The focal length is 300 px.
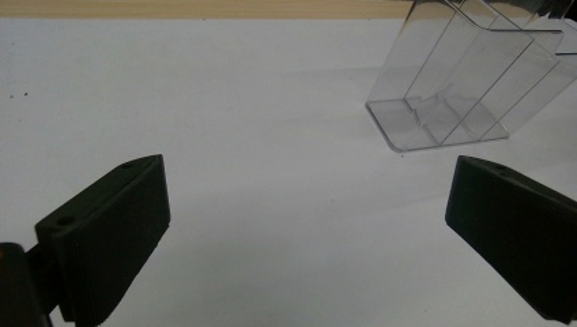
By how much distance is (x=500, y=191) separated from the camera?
7.8cm

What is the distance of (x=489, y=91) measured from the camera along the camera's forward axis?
197 millimetres

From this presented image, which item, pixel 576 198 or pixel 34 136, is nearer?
pixel 34 136

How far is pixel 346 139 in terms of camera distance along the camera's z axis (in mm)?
233

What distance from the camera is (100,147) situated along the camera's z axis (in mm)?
190

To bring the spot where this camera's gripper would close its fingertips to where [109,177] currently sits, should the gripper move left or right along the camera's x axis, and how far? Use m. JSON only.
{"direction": "left", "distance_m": 0.055}

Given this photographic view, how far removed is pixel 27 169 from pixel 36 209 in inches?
1.17

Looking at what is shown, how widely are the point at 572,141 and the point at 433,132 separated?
17.4cm

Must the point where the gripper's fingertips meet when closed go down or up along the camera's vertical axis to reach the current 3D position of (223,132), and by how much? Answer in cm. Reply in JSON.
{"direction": "up", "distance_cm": 3.0}

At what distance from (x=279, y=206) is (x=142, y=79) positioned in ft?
0.506

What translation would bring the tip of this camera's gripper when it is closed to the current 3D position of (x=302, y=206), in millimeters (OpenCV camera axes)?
(-1, 20, 76)

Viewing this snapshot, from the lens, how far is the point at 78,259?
0.056 m

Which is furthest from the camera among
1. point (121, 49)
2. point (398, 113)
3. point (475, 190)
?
point (121, 49)

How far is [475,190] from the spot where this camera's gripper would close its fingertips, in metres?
0.053

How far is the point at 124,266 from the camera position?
6.9 cm

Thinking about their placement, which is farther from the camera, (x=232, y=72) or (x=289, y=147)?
(x=232, y=72)

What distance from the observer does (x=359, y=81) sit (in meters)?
0.284

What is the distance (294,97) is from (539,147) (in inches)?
8.99

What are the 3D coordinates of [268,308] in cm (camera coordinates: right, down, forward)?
(-1.0, 7.4, 15.0)

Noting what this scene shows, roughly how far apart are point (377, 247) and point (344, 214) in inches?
1.10

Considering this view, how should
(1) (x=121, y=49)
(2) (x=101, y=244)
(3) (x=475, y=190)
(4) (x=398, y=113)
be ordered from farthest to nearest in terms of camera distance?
(1) (x=121, y=49)
(4) (x=398, y=113)
(3) (x=475, y=190)
(2) (x=101, y=244)

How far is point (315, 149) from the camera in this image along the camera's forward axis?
0.222m

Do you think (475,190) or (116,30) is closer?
(475,190)

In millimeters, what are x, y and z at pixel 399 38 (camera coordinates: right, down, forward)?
(79, -90, 211)

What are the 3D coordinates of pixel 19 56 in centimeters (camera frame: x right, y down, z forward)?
(-20.8, -8.3, 22.7)

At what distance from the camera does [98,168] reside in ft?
0.593

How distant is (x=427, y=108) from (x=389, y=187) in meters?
0.059
